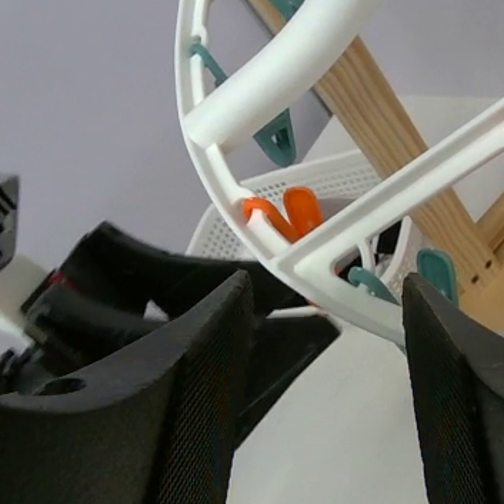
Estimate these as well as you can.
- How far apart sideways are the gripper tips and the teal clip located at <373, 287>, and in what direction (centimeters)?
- 1.4 cm to the right
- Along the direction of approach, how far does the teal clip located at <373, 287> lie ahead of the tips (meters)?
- about 0.013 m
